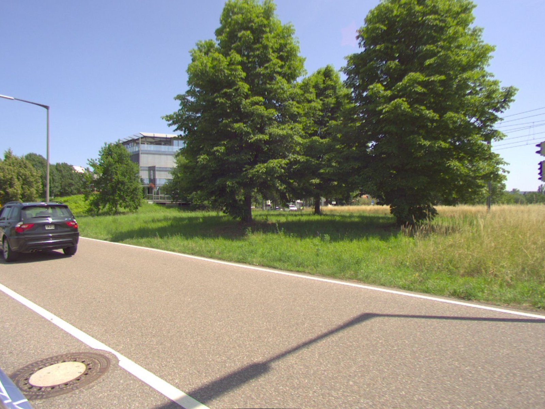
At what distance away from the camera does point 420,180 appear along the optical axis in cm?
1262

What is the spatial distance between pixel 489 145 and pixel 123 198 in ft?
138

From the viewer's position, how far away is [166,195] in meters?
61.0

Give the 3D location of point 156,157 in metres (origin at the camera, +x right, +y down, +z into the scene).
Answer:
(-23.95, -9.34, 69.35)

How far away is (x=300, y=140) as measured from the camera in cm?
1533

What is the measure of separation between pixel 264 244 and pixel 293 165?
14.0ft

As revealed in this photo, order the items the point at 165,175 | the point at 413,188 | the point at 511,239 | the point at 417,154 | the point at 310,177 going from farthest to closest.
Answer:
the point at 165,175, the point at 310,177, the point at 413,188, the point at 417,154, the point at 511,239

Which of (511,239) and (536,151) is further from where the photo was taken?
(536,151)

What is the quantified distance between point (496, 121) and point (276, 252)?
9.70m

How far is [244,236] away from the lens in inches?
569

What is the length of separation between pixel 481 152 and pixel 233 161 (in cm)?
943

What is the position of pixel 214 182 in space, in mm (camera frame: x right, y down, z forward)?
(-2561, -943, 14742)

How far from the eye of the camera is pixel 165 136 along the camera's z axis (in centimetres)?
6993

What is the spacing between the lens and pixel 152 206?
5746cm

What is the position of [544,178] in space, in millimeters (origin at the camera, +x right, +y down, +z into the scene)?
(14792, -1376, 19000)

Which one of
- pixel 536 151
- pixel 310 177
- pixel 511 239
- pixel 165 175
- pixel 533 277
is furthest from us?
pixel 165 175

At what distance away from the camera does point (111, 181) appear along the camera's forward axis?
44774 millimetres

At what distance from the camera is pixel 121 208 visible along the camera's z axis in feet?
159

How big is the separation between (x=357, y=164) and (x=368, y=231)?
2.91 m

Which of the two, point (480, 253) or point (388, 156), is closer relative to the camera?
point (480, 253)

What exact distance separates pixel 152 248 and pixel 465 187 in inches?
480

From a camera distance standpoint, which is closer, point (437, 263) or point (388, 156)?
point (437, 263)

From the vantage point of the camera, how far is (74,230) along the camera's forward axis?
8.68 m
